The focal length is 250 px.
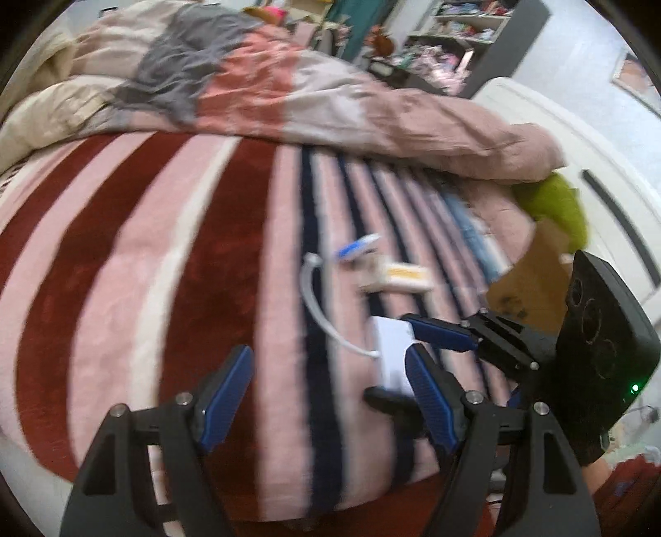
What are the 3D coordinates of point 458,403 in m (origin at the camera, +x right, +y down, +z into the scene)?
(0.044, 0.042, 0.071)

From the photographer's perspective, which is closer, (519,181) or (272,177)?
(272,177)

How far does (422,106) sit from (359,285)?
0.477m

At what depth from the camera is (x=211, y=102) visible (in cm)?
30.7

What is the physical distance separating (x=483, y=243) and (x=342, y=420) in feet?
1.619

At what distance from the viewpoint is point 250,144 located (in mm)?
354

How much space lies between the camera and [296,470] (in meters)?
0.133

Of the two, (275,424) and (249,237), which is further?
(249,237)

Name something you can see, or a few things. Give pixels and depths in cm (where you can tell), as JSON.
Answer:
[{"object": "green pillow", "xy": [558, 207]}, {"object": "hub", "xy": [393, 355], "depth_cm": 14.7}, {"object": "cardboard box", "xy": [533, 273], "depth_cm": 26.0}]

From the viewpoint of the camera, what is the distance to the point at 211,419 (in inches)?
2.64

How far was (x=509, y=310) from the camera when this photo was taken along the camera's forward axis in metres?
0.295

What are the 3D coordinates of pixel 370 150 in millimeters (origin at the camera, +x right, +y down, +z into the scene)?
(82, -257, 455)

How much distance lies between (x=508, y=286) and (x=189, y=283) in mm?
399

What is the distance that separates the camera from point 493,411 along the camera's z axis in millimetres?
63

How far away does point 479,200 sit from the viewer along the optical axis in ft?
1.877

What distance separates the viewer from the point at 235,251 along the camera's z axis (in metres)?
0.220

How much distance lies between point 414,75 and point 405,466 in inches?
62.98

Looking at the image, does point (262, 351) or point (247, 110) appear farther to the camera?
point (247, 110)
